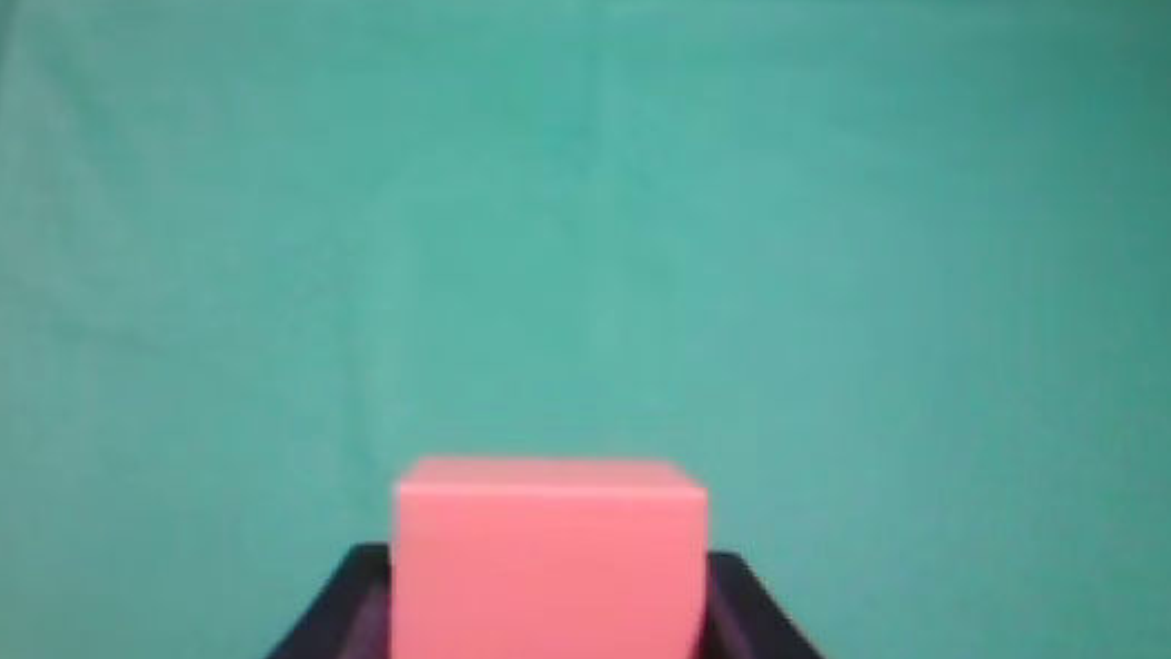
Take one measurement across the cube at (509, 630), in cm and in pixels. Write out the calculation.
Real span ≈ 3.0 cm
Opposite edges: (392, 627), (697, 635)
Span in the image = √((697 - 392)² + (635 - 627)²) = 305 px
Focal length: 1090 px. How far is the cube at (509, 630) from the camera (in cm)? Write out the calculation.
Distance = focal length × real span / span in the image = 1090 × 3.0 / 305 = 10.7 cm
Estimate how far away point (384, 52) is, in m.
0.431
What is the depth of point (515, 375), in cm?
38.9
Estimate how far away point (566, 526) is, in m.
0.108
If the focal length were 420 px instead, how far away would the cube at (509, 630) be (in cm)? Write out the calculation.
Distance = focal length × real span / span in the image = 420 × 3.0 / 305 = 4.1 cm
